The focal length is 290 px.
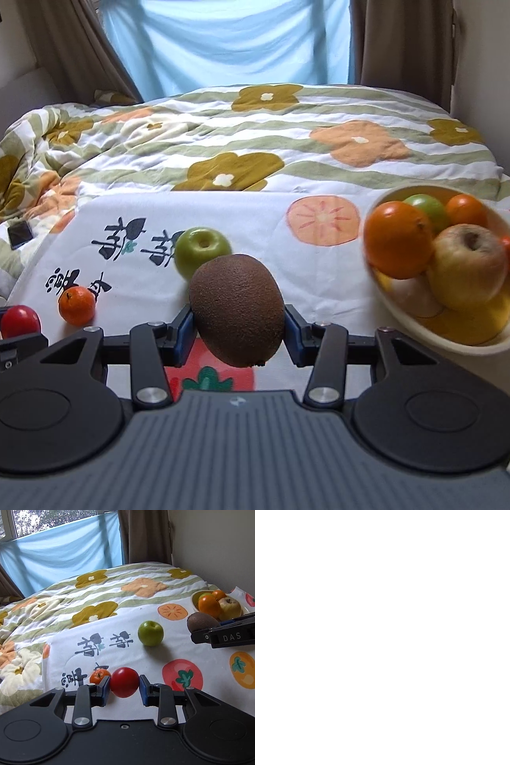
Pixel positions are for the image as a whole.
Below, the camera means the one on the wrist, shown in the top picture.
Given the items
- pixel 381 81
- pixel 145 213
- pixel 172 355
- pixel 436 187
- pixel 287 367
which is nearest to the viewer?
pixel 172 355

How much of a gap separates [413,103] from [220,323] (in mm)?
1229

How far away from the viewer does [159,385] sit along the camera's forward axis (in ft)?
0.204

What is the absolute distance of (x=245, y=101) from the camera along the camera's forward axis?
1036mm

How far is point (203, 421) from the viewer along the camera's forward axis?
5.1cm

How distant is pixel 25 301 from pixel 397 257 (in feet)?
1.264

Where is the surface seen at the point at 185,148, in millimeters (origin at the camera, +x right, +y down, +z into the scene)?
(-216, -333, 854)

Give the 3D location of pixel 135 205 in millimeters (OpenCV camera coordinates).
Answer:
(-159, -66, 363)

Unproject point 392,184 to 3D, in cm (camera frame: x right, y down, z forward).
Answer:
(33.3, -16.4, 63.1)

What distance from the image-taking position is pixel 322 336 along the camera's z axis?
10.1 centimetres

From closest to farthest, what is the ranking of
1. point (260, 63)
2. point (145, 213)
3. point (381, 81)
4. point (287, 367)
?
1. point (287, 367)
2. point (145, 213)
3. point (381, 81)
4. point (260, 63)

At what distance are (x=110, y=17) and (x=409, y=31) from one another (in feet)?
5.093

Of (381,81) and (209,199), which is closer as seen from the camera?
(209,199)

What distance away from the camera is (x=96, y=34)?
1.055 metres

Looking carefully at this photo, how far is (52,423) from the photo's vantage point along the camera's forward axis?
4.0 centimetres

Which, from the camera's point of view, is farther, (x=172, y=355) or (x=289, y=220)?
(x=289, y=220)

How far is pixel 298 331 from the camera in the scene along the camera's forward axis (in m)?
0.107

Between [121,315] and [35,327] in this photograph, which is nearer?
[35,327]

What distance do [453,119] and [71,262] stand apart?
49.44 inches

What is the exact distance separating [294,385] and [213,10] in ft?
5.256

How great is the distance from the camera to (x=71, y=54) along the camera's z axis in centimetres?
110.8

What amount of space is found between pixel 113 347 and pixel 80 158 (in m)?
1.067

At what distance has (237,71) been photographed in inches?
51.98
